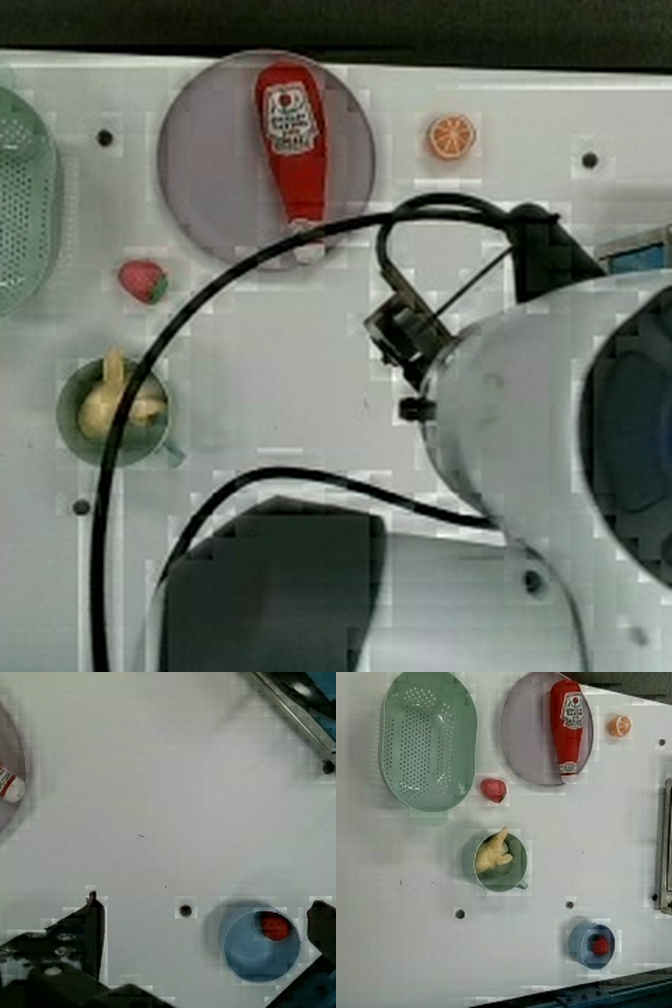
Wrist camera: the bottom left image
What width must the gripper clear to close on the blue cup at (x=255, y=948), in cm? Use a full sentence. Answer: The physical width of the blue cup at (x=255, y=948) comes out to 10.2 cm.
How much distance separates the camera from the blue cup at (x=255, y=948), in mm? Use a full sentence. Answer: Seen from the camera, the blue cup at (x=255, y=948) lies at a depth of 585 mm.
